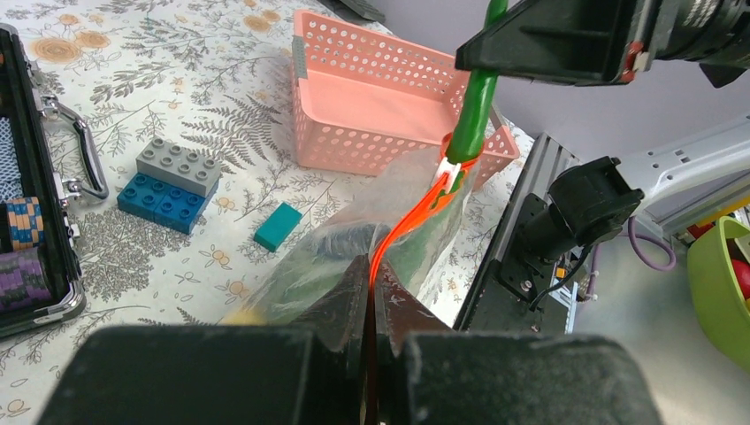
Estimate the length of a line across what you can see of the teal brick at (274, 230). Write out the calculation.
Real span ≈ 5.1 cm
Edge pixels: (262, 245), (293, 208)
Span in pixels = √((293 − 262)² + (245 − 208)²) = 48 px
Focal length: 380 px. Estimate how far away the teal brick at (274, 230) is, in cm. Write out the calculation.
Distance from the camera = focal length × real span / span in pixels = 380 × 5.1 / 48 = 40.4 cm
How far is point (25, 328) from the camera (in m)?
0.25
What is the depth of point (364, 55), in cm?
55.9
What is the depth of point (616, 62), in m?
0.21
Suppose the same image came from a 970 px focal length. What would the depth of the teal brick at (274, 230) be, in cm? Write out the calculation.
Distance from the camera = focal length × real span / span in pixels = 970 × 5.1 / 48 = 103.1 cm
